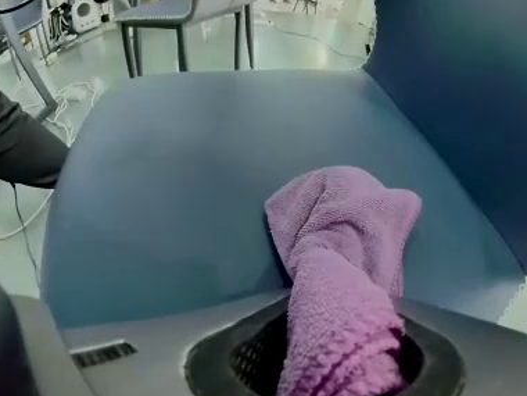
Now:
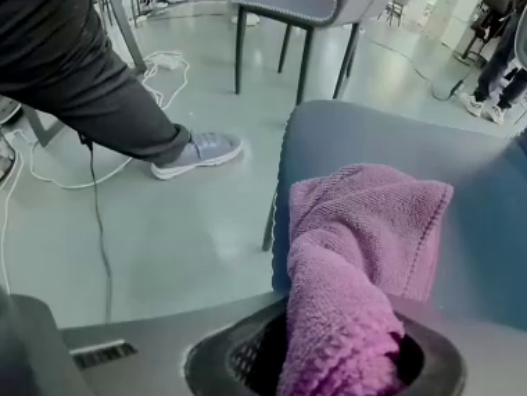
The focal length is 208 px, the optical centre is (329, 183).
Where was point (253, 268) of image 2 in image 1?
hidden
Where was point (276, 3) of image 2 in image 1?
[151, 12]
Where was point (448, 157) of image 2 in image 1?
[239, 92]
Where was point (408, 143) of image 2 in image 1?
[192, 90]
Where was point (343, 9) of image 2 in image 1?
out of view
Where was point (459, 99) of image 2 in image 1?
hidden
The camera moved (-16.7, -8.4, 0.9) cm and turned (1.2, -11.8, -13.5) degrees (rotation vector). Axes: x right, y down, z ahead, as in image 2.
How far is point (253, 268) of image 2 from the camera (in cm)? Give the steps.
Match in image 1: hidden, so can't triangulate
Estimated depth ≈ 49.7 cm
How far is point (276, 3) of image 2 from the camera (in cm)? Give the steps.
Match in image 1: (151, 12)
Lens distortion: too large to triangulate
Estimated depth ≈ 51.9 cm
